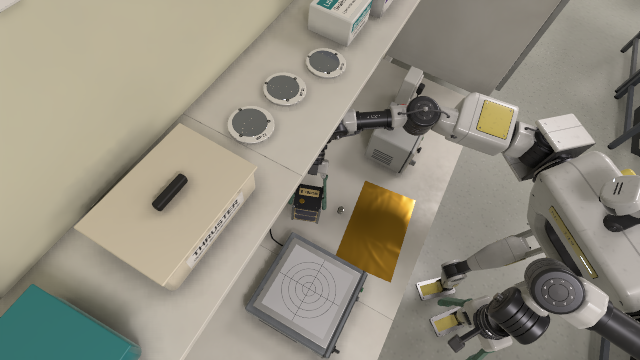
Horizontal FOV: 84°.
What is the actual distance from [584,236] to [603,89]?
10.077 feet

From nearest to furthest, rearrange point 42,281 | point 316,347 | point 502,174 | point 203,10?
1. point 42,281
2. point 203,10
3. point 316,347
4. point 502,174

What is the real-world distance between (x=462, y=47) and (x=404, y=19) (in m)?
0.875

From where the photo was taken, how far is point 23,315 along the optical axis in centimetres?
49.0

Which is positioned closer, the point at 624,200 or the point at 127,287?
the point at 127,287

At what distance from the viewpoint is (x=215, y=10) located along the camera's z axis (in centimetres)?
71.2

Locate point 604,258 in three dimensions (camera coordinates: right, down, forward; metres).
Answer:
(0.705, 0.194, 0.885)

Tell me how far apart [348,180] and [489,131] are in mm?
577

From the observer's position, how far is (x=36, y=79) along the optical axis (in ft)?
1.495

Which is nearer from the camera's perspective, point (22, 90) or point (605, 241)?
point (22, 90)

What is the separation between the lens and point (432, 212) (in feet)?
4.727

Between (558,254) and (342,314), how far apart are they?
814 millimetres

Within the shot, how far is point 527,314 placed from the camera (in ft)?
1.999

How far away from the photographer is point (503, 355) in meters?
2.021

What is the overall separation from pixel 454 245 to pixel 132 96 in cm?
215.1

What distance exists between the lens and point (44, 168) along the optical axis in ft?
1.732

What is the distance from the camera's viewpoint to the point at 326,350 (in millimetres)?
1085

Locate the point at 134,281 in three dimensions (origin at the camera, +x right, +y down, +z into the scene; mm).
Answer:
(-310, 169, 597)

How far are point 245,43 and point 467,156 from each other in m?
2.214

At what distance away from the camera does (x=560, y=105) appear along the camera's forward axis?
3.031m

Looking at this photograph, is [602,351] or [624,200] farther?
[602,351]

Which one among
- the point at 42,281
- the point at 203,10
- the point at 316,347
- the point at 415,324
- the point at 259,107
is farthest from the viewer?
the point at 415,324

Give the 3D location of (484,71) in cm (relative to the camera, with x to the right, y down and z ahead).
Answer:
(81.3, -53.6, 176.7)
